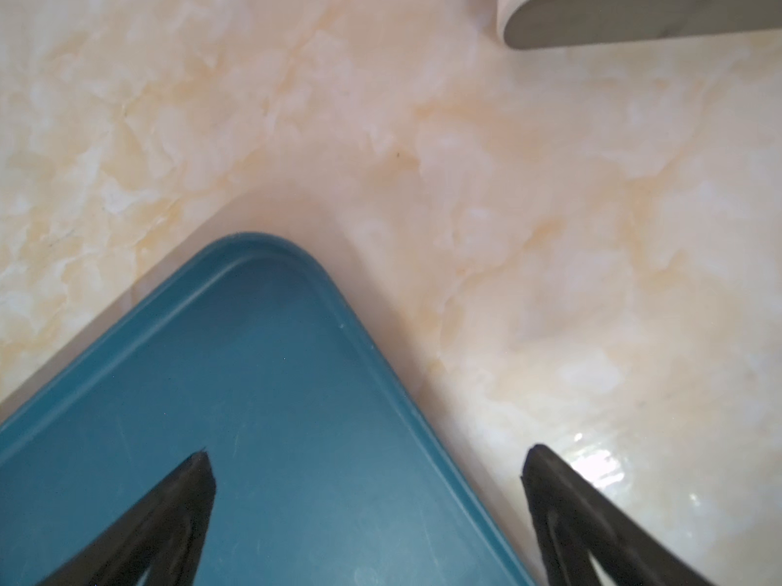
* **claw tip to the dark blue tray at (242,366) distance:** 2.8 in
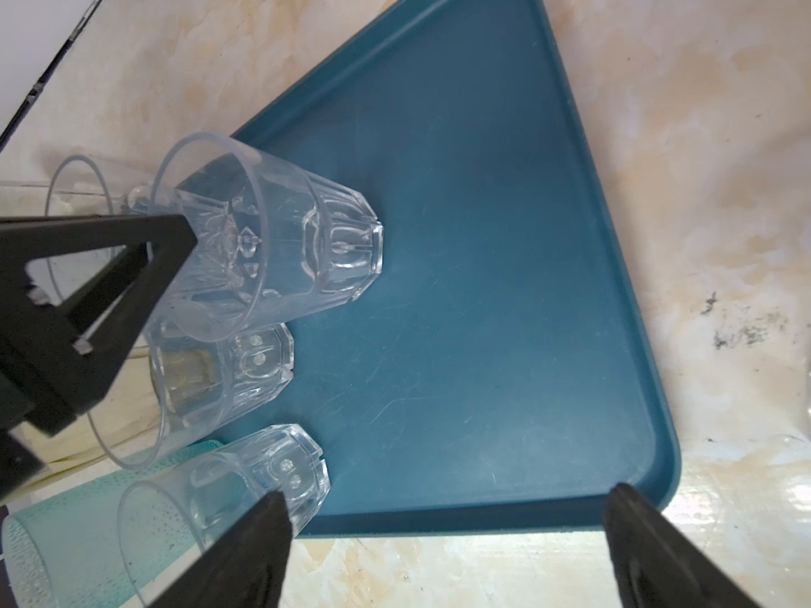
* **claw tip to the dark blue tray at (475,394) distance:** 4.7 in
